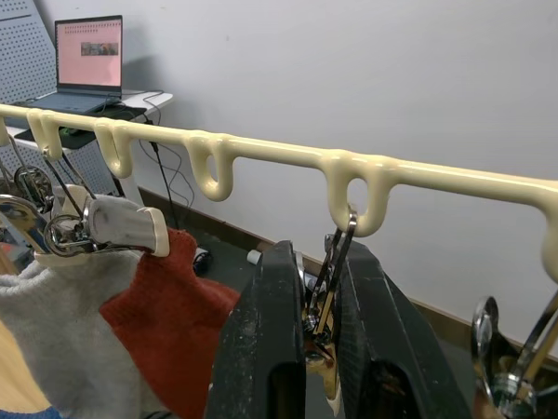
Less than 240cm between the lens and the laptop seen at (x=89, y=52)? yes
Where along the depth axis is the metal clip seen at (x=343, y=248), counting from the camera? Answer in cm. 8.3cm
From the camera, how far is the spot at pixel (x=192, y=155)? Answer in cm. 9.9cm
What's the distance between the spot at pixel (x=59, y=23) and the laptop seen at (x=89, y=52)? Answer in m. 0.176m
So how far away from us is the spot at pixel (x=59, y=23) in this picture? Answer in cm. 111.0cm
